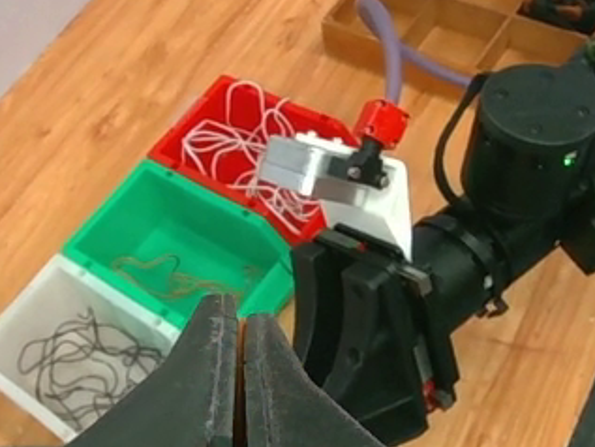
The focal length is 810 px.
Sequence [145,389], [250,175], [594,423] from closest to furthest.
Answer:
[145,389], [594,423], [250,175]

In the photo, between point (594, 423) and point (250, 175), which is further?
point (250, 175)

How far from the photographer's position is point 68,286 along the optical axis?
0.702 m

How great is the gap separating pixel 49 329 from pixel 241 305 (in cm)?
17.2

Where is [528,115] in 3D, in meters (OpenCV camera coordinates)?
(0.110, -0.052, 0.398)

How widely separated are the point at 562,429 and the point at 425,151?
296 mm

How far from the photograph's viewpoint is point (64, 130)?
2.923 ft

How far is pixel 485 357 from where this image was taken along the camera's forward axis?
685mm

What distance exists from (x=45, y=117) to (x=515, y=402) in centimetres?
58.5

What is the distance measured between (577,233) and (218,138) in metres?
0.402

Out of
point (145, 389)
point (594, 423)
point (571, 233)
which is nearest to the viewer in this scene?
point (145, 389)

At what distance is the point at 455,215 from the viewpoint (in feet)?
1.444

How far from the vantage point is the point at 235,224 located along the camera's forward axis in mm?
715

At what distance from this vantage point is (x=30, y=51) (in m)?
0.955

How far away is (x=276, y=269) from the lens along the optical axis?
70.2 centimetres

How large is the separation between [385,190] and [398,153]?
0.443 m

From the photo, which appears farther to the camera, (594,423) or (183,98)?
(183,98)

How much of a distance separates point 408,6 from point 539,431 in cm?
47.8

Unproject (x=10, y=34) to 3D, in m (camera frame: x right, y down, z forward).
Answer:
(-0.334, -0.219, 0.917)

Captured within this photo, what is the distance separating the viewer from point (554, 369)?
0.673m

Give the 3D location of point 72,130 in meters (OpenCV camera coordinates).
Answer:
(-0.252, -0.104, 0.889)

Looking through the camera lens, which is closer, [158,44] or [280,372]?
[280,372]

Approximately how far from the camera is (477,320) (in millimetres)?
703
